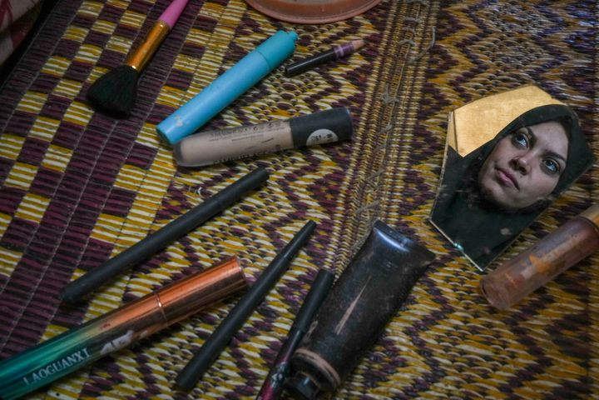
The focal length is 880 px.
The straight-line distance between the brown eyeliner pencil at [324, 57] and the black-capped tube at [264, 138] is 7.3 centimeters.
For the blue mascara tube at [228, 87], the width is 1.7 centimeters.
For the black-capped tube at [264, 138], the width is 1.7 centimeters.
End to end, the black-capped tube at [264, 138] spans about 10.8 centimeters.
